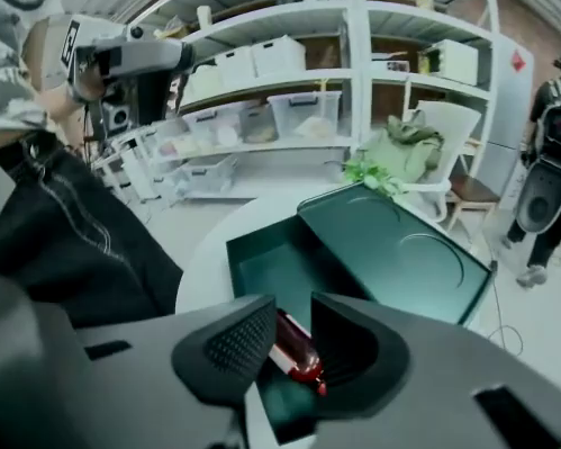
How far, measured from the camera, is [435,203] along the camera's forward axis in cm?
60.4

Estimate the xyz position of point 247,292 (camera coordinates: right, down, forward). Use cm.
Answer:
(-4.9, 10.0, 24.4)

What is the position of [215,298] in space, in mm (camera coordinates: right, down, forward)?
(-98, 112, 240)

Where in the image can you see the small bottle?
(295,347)

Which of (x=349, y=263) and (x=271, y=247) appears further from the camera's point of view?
(x=271, y=247)

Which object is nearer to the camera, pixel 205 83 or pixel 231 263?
pixel 231 263

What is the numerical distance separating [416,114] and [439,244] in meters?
0.976

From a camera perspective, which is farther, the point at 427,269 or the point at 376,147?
the point at 376,147

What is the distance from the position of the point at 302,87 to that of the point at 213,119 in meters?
0.827

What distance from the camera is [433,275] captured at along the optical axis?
0.451 ft

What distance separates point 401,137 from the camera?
27.80 inches

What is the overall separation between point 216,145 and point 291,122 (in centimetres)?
58.1

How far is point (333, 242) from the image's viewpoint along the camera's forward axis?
201mm

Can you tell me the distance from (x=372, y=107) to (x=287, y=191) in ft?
4.923

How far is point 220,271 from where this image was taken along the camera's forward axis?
0.278 m

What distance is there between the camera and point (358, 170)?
1.077ft

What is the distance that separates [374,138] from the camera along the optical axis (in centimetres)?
85.9

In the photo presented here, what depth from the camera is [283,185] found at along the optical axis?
1.473m
